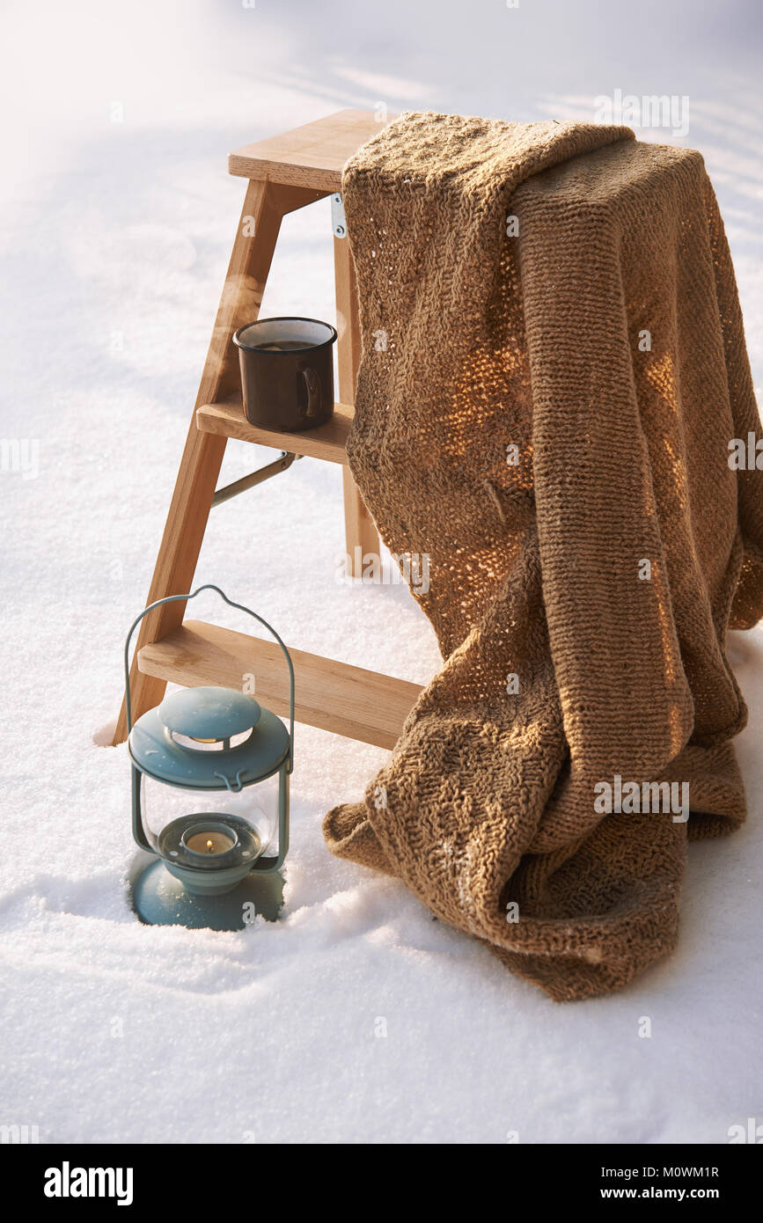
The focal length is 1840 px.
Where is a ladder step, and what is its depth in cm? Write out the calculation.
Pixel: (267, 664)
Edges: (143, 648), (407, 714)
Apparent size = sqrt((407 - 143)^2 + (714 - 648)^2) = 272 px
Real size ≈ 21.9 cm
Depth = focal length * real size / apparent size = 1840 * 21.9 / 272 = 148.1 cm
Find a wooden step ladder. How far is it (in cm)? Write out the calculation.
Pixel: (222, 419)
Edges: (266, 702), (295, 130)
Apparent size = sqrt((295 - 266)^2 + (702 - 130)^2) = 573 px
Real size ≈ 45.4 cm
Depth = focal length * real size / apparent size = 1840 * 45.4 / 573 = 145.8 cm
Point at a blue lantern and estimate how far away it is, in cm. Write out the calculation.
Pixel: (208, 801)
Edges: (208, 586), (213, 928)
Apparent size = sqrt((213 - 208)^2 + (928 - 586)^2) = 342 px
Real size ≈ 24.8 cm
Depth = focal length * real size / apparent size = 1840 * 24.8 / 342 = 133.4 cm
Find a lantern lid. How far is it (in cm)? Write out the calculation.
Pixel: (208, 727)
Edges: (128, 742), (288, 740)
Apparent size = sqrt((288 - 128)^2 + (742 - 740)^2) = 160 px
Real size ≈ 11.1 cm
Depth = focal length * real size / apparent size = 1840 * 11.1 / 160 = 127.7 cm
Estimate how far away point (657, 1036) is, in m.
1.228
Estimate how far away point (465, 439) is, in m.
1.346
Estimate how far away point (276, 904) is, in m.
1.342
